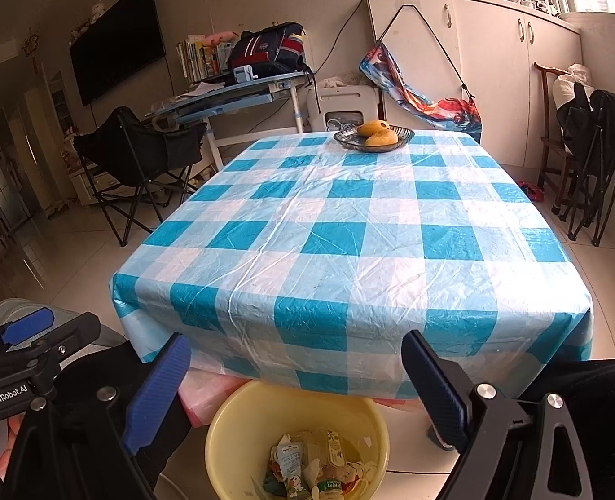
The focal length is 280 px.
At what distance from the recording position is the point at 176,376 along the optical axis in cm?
8.7

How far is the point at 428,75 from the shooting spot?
99.6cm

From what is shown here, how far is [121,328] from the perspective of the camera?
2.539 feet

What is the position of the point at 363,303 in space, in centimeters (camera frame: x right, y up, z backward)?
(3.9, -3.7, -18.5)

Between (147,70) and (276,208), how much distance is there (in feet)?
6.773

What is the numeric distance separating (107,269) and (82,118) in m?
2.055

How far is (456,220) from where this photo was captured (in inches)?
9.83

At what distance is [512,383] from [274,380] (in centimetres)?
25.7

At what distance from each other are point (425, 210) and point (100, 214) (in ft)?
7.926

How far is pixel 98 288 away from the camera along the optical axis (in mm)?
994

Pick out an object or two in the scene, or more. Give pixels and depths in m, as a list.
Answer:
- yellow plastic bin (229,489): 0.219 m
- blue-and-white checked plastic cloth (341,247): 0.246 m

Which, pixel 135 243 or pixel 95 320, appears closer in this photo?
pixel 95 320

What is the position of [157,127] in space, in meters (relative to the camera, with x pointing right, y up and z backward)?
(-0.919, 0.769, -1.407)

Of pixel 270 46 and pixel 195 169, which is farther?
pixel 195 169

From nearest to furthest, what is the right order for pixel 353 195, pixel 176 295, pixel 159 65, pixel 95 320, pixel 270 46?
1. pixel 95 320
2. pixel 176 295
3. pixel 353 195
4. pixel 270 46
5. pixel 159 65

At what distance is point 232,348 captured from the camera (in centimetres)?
25.6

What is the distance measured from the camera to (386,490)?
344 mm

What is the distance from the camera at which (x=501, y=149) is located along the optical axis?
1.096 meters
